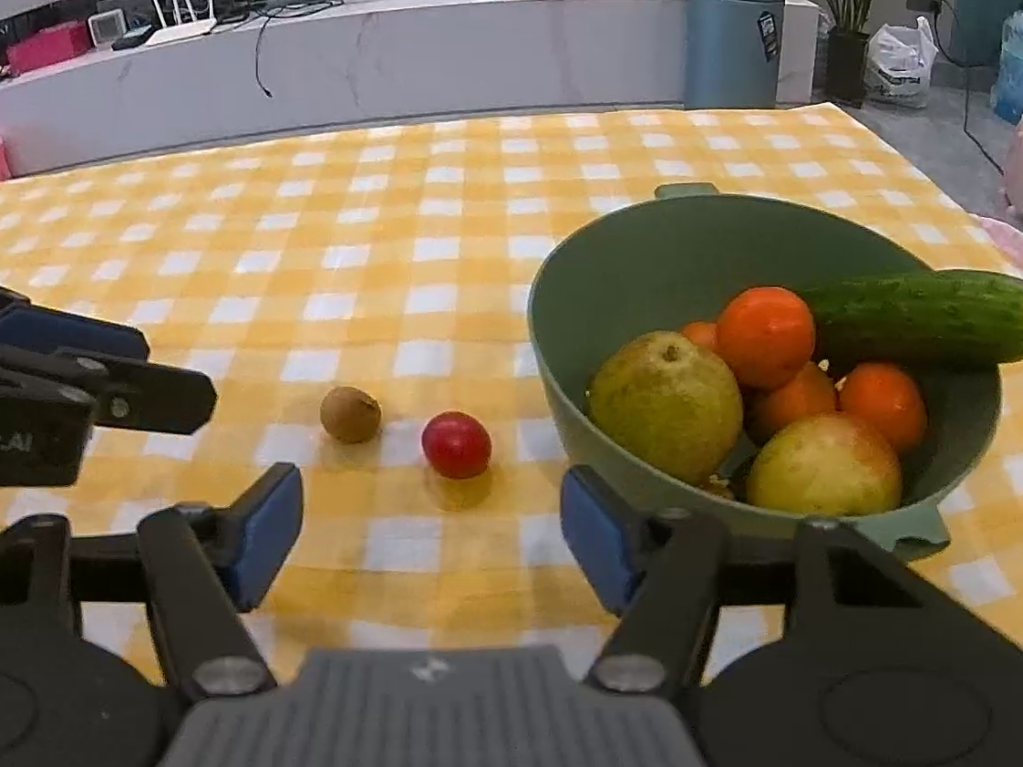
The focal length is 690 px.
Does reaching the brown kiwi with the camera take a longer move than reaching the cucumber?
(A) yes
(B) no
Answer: A
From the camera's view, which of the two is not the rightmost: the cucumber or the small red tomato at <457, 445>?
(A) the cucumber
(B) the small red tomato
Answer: B
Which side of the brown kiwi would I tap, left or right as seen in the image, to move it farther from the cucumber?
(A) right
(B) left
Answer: A
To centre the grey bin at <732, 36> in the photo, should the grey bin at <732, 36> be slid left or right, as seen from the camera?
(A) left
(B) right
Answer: A
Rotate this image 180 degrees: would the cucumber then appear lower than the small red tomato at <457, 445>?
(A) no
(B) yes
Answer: B
